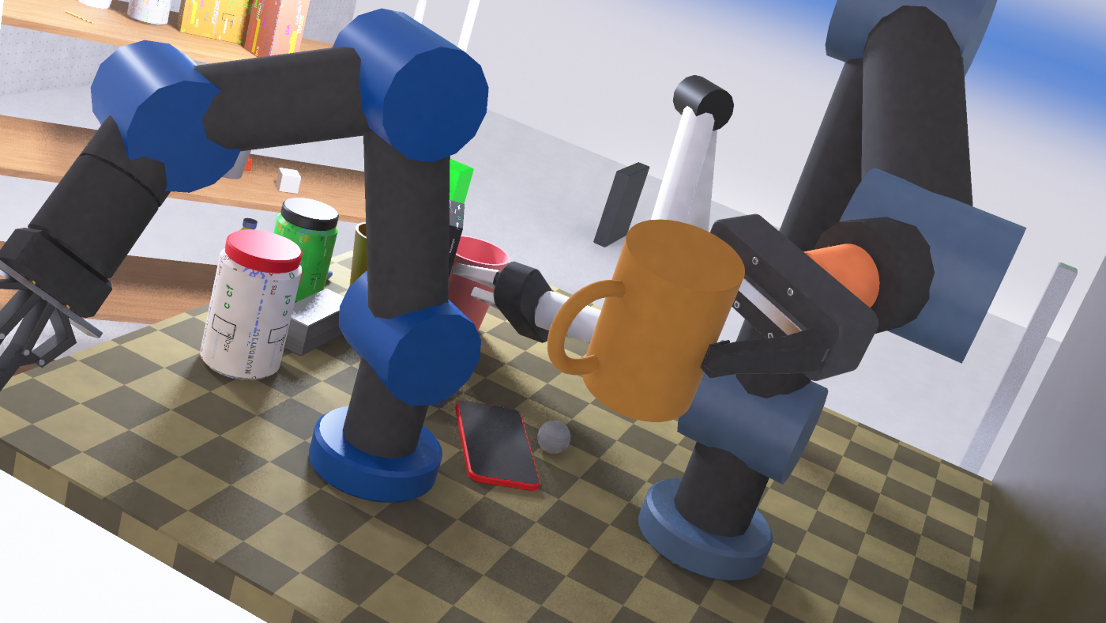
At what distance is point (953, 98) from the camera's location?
3.002 ft

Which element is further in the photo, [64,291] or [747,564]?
[747,564]

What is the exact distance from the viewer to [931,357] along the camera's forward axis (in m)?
4.64

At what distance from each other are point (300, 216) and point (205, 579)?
54.4 centimetres

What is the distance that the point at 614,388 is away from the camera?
0.70m

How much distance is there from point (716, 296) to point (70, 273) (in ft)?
1.78

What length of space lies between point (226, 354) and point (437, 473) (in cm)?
26.1

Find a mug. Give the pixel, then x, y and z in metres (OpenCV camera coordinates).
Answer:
(652, 319), at (0.056, 0.005, 0.671)

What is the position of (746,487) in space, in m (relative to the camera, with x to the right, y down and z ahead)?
(0.189, 0.171, 1.161)

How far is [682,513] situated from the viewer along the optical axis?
3.914 ft

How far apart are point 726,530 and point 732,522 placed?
1.0 cm

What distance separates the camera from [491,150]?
18.020ft

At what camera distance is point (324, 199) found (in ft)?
8.37

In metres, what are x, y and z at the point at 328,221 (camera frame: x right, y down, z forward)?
(-0.269, -0.107, 1.425)

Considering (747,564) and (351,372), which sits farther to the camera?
(351,372)

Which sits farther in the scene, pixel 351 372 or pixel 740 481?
pixel 351 372

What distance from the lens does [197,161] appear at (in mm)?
980

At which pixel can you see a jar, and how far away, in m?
(251, 304), 1.212 m

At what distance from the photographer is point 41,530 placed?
220.8 centimetres
